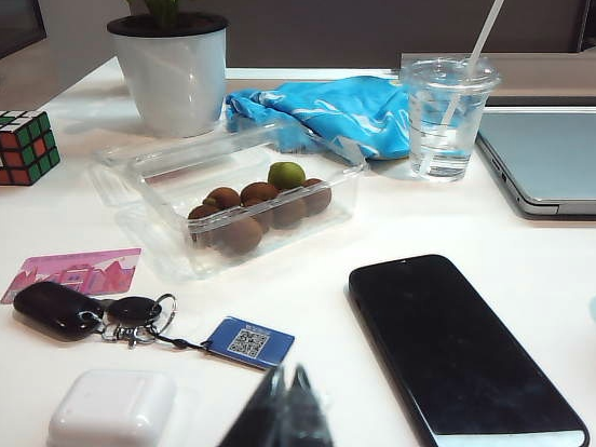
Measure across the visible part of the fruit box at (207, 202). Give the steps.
Actual size ≈ 21.9 cm
Opposite edges: (118, 220), (359, 174)
Size in the image = √((359 − 118)² + (220 − 174)²) = 245 px
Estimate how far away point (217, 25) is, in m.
0.57
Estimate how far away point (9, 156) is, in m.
0.48
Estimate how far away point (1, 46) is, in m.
3.29
